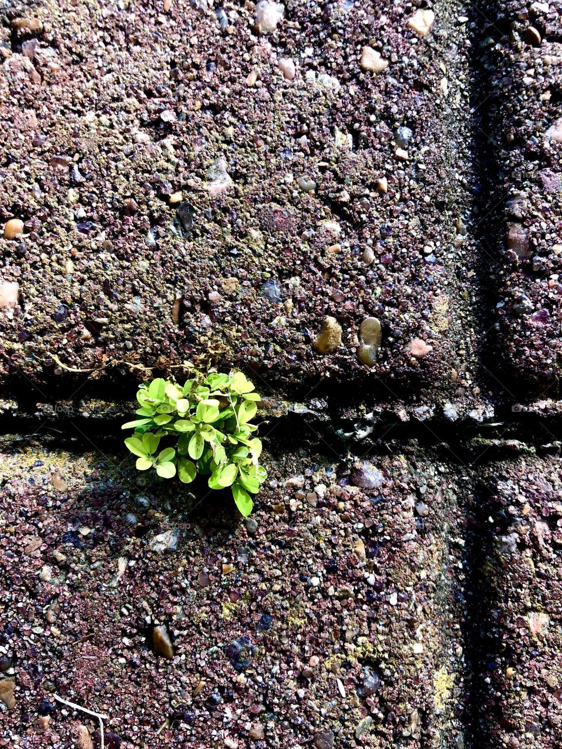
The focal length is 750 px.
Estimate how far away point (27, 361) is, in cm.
13.9
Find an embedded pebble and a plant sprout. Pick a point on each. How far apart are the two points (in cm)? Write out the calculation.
Embedded pebble: pixel (369, 340), depth ≈ 14.5 cm
Plant sprout: pixel (201, 432), depth ≈ 13.5 cm
Gap across the image ≈ 3.6 cm
Depth gap = 14.5 − 13.5 = 1.0 cm
Total distance = √(gap across the image² + depth gap²) = √(3.6² + 1.0²) = 3.7 cm
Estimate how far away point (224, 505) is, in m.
0.141
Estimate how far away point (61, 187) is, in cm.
14.1
